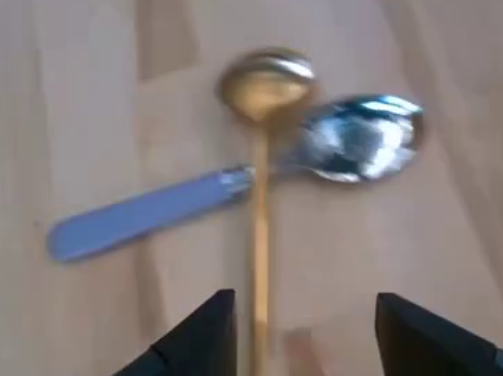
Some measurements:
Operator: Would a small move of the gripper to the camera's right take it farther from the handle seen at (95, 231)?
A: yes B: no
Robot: A
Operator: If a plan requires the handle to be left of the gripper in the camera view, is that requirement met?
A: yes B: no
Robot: A
